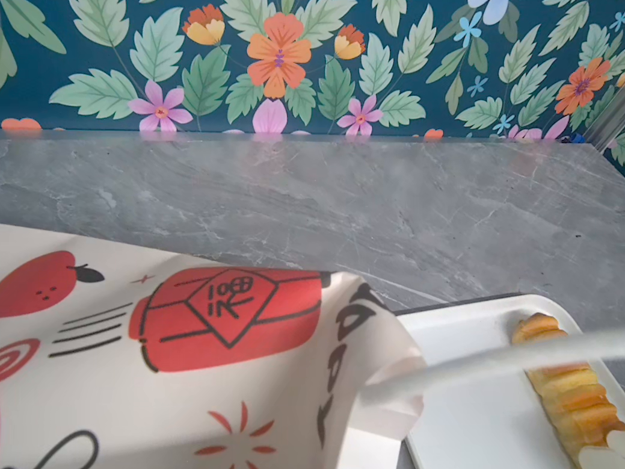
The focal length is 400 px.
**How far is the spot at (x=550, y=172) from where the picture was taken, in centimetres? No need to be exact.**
approximately 59 cm

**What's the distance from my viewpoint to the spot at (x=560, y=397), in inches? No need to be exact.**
approximately 12 in

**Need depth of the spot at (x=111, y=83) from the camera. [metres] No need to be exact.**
approximately 0.42 m

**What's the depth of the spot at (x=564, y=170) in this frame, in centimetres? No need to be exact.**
approximately 61 cm

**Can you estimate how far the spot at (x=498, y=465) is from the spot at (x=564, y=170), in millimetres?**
approximately 477 mm

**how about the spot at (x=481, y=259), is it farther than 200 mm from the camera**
yes

